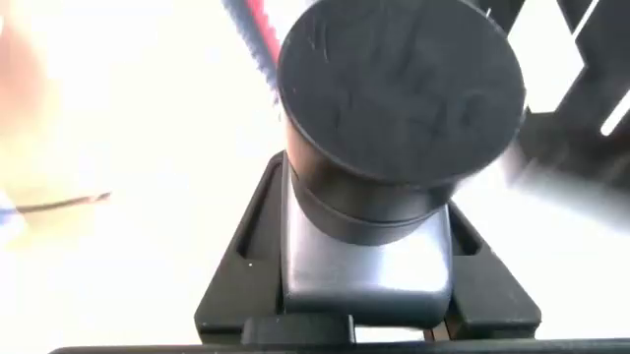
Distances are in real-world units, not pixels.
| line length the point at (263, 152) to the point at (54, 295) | 30.2 cm |
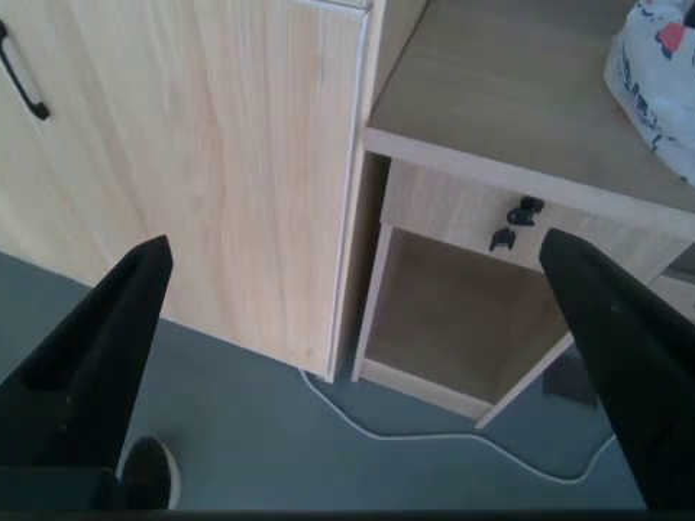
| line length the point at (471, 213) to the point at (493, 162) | 8.1 cm |
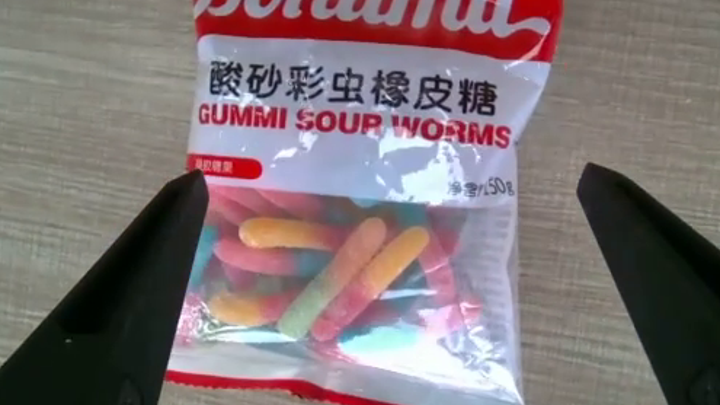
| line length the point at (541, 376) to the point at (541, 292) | 2.9 cm |
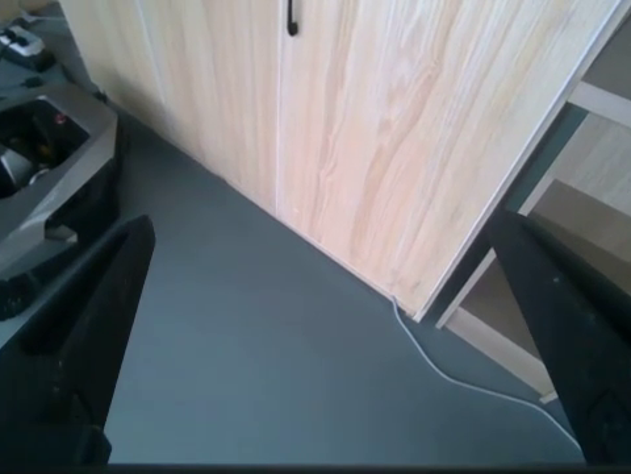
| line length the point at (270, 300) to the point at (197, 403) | 29.9 cm |
